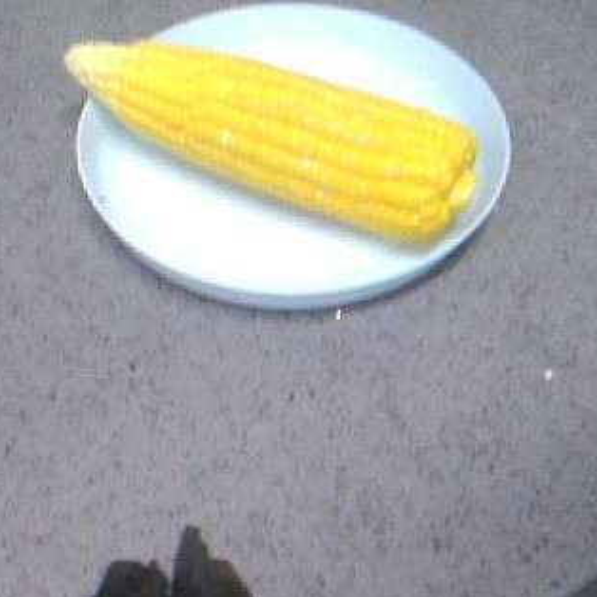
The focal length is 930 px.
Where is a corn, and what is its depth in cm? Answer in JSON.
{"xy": [367, 160], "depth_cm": 35.6}
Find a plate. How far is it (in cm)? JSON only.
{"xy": [206, 232], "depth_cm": 39.1}
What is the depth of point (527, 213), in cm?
39.5
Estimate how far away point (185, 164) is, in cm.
41.6
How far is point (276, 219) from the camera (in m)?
0.394
